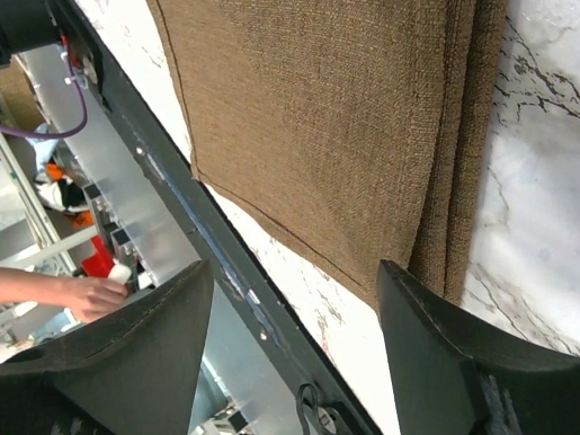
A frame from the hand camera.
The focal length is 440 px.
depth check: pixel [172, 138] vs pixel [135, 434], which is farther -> pixel [172, 138]
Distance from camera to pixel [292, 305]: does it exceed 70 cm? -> no
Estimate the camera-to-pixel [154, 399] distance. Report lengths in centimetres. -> about 9.6 cm
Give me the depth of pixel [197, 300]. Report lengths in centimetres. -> about 13.1 cm
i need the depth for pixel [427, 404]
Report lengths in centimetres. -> about 8.7 cm
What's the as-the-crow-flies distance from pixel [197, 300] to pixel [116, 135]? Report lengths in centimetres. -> about 48.6 cm
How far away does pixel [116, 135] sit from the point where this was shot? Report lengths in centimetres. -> about 56.0 cm
